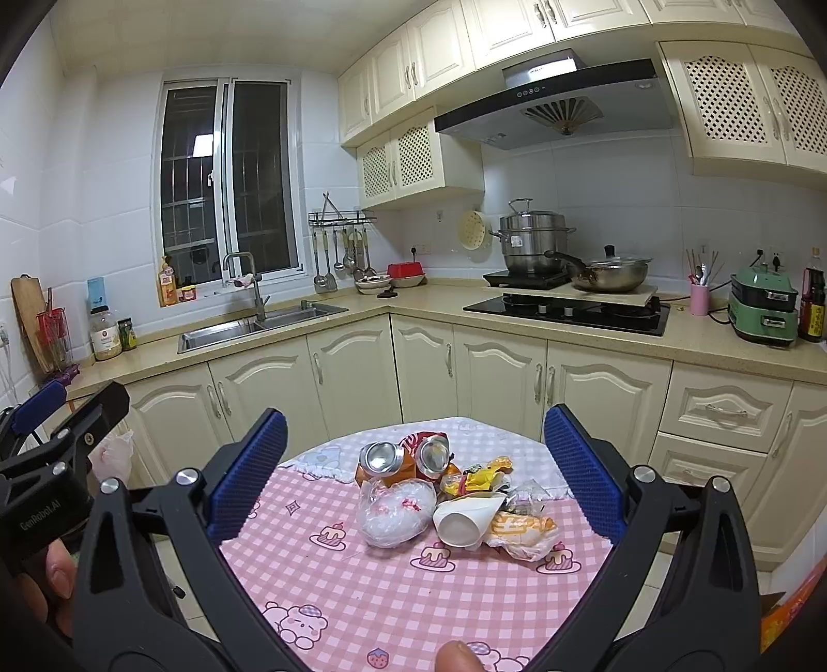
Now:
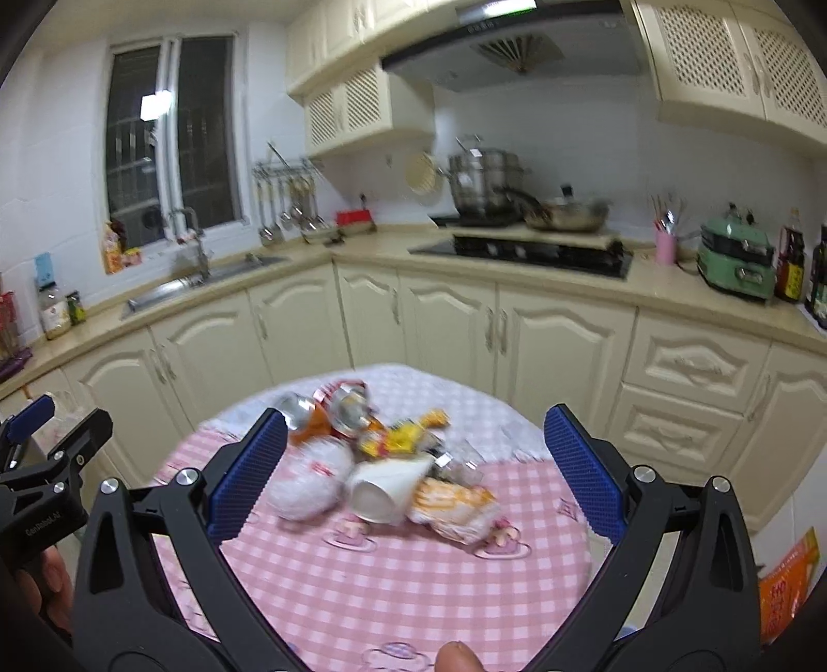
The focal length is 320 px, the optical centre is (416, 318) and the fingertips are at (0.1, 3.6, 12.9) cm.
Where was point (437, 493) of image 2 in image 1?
[511, 522]
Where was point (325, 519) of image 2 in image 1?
[411, 547]
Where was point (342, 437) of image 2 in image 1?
[427, 479]
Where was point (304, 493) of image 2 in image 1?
[397, 525]
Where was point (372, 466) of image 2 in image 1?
[453, 502]
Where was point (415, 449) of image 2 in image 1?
[491, 488]
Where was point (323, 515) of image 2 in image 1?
[408, 543]
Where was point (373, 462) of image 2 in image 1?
[454, 499]
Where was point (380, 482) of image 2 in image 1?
[468, 514]
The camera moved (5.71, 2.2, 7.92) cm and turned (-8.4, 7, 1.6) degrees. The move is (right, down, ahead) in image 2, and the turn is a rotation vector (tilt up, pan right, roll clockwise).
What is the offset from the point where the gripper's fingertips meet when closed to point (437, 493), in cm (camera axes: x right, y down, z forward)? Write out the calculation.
Match in image 1: (511, 522)
Lens distortion: too large to triangulate
Depth by eye ≈ 27.2 cm
Right of the camera ≈ 2.0 cm
Down from the camera ≈ 16.7 cm
From the fingertips = (right, down, depth) − fingertips = (2.0, 16.7, 27.2) − (0.1, 3.6, 12.9) = (1.9, 13.1, 14.3) cm
Between the fingers? no
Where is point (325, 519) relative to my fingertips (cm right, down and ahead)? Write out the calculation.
Match in image 1: (411, 547)
Lens distortion: too large to triangulate
Depth by eye ≈ 29.1 cm
Right of the camera ≈ -9.9 cm
Down from the camera ≈ 22.1 cm
From the fingertips = (right, down, depth) − fingertips = (-9.9, 22.1, 29.1) − (0.1, 3.6, 12.9) = (-10.0, 18.5, 16.2) cm
Between the fingers? no
